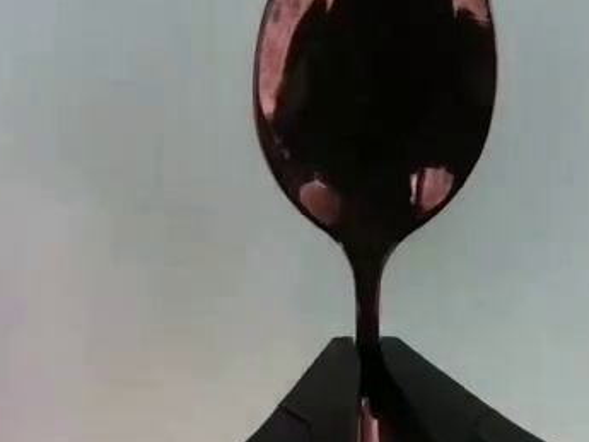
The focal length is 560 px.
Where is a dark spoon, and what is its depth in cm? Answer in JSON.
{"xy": [374, 48], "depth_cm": 8.5}
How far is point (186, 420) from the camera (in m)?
0.141
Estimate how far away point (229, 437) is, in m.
0.142
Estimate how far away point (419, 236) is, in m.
0.126
